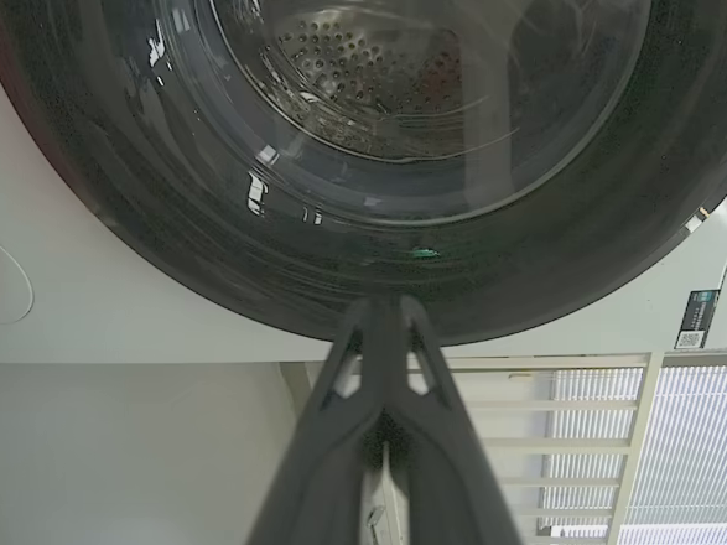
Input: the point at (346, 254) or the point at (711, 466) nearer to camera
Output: The point at (346, 254)
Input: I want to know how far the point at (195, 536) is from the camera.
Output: 1.31 meters
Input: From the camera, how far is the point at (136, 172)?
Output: 0.42 meters
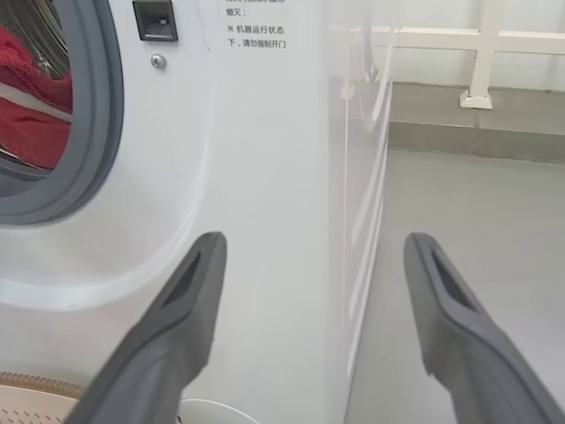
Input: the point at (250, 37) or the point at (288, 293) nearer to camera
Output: The point at (250, 37)
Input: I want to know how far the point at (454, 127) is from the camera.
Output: 1.03 meters
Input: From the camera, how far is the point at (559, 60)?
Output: 1.11 meters
